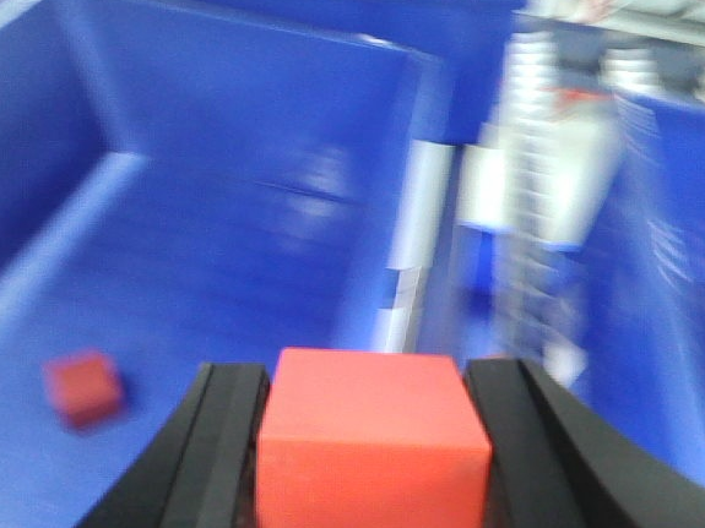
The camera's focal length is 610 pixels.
### please estimate depth for the surface at (309, 278)
Around 54.0 cm

### Estimate the distance that separates the surface at (39, 278) and the surface at (499, 452).
Around 51.1 cm

### Depth of the surface at (59, 507) from the viewer?
Around 40.0 cm

### Estimate the camera's range to the surface at (499, 452).
Around 9.1 cm

### please estimate depth for the surface at (304, 502)
Around 9.4 cm

### Distance of the surface at (39, 278) from the lens?
Around 51.7 cm

